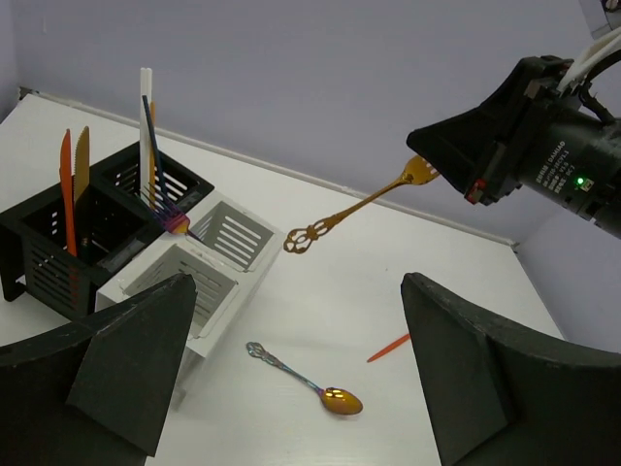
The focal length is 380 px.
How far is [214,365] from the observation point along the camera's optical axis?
447 mm

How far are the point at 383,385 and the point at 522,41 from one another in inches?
24.34

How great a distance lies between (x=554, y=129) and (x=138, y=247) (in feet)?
1.131

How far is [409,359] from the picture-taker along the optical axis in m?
0.585

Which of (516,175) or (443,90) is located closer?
(516,175)

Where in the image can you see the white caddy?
(230, 254)

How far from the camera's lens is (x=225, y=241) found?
479mm

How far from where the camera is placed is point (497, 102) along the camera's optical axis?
0.254 metres

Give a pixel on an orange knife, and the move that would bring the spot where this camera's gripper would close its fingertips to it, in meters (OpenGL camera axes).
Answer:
(67, 189), offset (-0.223, 0.062, -0.201)

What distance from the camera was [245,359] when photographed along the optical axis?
46.9 cm

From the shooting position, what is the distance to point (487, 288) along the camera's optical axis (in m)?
0.815

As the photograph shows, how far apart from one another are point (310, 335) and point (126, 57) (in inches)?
21.02

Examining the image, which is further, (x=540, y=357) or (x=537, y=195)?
(x=537, y=195)

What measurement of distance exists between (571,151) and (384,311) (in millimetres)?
441

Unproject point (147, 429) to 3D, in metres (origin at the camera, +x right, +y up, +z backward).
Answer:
(-0.048, -0.055, -0.109)

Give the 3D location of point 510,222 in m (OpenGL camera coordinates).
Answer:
(0.518, 0.041, -0.989)

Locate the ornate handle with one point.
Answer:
(309, 236)

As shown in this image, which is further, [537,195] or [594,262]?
[537,195]

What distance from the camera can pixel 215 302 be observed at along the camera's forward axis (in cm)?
40.1

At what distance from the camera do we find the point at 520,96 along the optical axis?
0.237 meters
